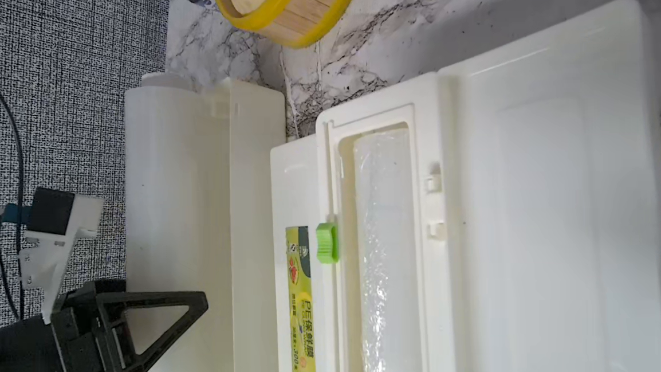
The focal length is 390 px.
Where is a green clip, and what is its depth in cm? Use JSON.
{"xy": [327, 244], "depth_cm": 22.3}
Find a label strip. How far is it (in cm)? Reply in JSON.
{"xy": [303, 353], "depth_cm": 31.5}
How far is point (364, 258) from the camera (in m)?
0.211
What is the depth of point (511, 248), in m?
0.152
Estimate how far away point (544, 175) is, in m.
0.145
